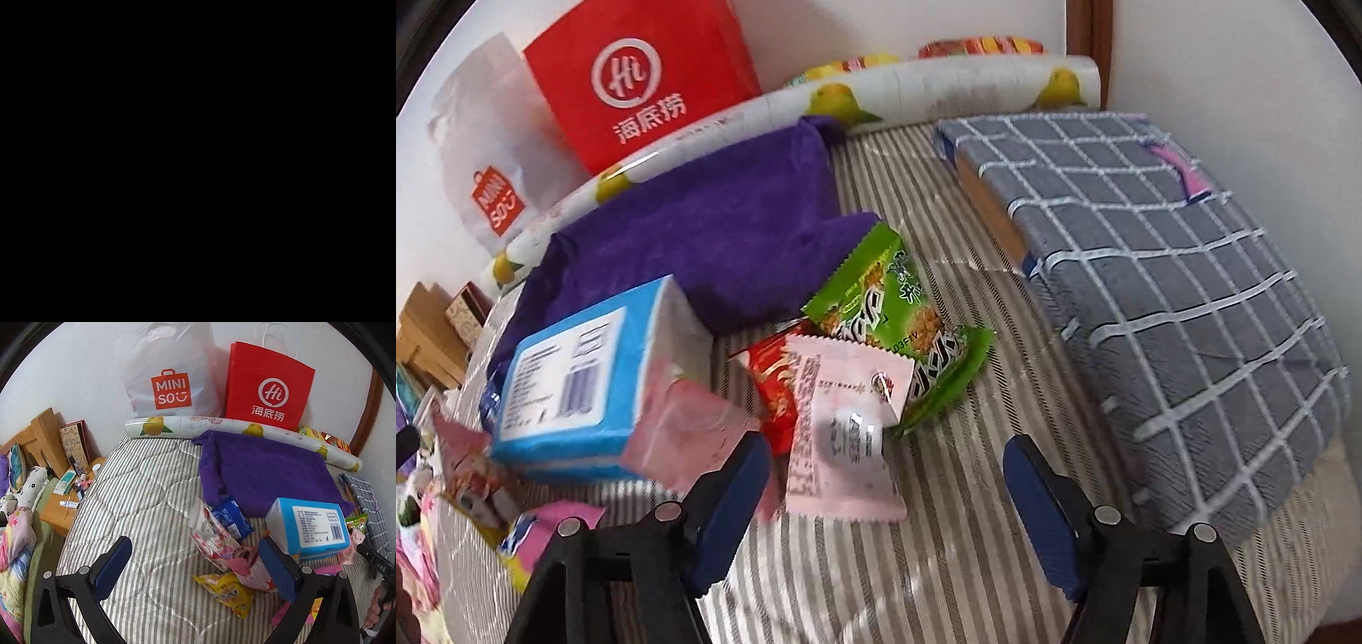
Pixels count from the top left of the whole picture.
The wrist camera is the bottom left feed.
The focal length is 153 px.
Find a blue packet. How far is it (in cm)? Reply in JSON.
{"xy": [231, 517], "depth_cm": 19.4}
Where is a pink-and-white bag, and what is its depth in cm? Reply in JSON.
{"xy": [217, 545], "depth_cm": 14.5}
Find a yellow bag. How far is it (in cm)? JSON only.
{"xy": [224, 589], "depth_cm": 12.2}
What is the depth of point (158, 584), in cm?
17.3
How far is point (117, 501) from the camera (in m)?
0.253
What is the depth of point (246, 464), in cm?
32.2
